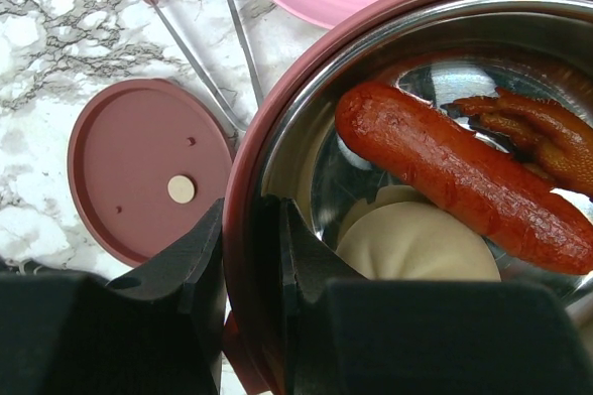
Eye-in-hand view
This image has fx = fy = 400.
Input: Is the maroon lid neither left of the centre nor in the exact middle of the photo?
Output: no
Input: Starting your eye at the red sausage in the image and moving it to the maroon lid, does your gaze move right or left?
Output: left
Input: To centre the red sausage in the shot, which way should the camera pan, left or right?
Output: right
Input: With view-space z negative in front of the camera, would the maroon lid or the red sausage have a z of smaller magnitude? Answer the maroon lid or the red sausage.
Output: the red sausage
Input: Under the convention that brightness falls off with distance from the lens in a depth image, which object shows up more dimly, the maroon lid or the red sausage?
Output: the maroon lid
